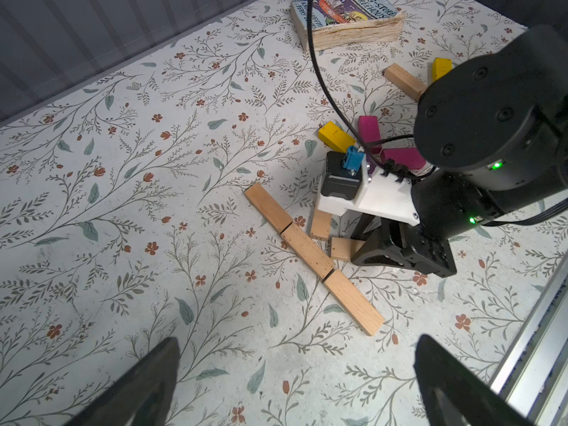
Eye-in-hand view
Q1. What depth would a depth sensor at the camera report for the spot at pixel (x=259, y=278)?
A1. Approx. 301 mm.

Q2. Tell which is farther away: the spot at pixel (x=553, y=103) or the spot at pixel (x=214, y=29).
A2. The spot at pixel (x=214, y=29).

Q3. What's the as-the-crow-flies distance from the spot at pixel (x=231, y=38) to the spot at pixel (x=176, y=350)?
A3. Approx. 545 mm.

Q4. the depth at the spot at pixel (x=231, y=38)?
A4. Approx. 483 mm.

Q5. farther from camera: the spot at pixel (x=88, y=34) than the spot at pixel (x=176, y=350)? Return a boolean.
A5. True

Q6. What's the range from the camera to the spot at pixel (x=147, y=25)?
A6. Approx. 473 mm.

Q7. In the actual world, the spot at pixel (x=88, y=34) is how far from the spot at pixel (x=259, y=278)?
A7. Approx. 497 mm.

